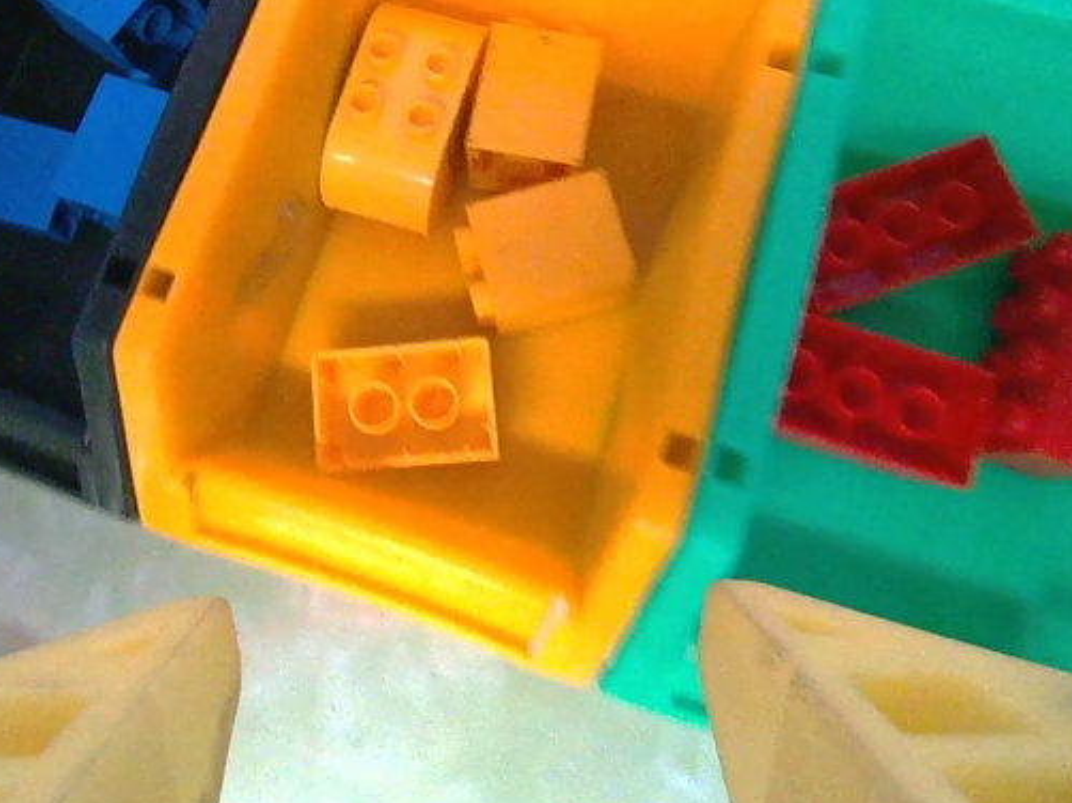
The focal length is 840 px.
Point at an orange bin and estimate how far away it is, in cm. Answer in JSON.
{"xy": [534, 552], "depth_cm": 21.8}
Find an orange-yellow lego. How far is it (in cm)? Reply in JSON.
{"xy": [539, 75], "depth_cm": 22.9}
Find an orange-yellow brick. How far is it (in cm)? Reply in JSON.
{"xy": [396, 118], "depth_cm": 22.2}
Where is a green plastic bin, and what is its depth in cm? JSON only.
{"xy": [942, 45], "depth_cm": 19.5}
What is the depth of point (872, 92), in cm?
22.1
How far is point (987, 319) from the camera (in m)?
0.24
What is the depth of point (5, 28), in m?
0.27
